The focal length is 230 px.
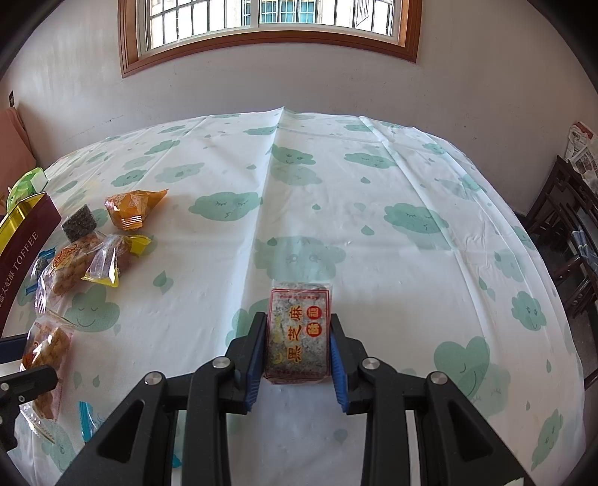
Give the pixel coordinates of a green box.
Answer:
(27, 184)

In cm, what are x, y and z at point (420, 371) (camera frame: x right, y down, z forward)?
(7.5, 6.7, 11.0)

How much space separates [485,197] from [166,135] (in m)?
0.574

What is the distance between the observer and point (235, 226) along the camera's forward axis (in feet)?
0.600

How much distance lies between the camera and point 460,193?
0.246 meters

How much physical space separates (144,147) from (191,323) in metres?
0.384

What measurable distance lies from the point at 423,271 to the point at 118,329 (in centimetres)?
22.7

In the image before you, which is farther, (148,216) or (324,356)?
(148,216)

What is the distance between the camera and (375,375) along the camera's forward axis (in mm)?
70

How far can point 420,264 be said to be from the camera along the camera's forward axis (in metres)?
0.162

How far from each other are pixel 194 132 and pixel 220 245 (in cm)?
31.4

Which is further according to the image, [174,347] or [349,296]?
[349,296]

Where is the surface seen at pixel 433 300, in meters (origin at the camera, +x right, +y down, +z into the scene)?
(0.100, 0.030, 0.141)

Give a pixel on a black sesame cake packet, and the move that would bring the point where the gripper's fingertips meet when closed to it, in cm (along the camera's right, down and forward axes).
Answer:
[299, 332], offset (0.1, -0.2, -2.5)

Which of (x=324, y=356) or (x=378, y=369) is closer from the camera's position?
(x=378, y=369)

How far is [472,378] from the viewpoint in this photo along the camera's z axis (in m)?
0.101

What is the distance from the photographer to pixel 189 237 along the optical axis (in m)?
0.174

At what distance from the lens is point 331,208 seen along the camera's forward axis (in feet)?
0.663

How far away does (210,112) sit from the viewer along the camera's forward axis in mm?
950
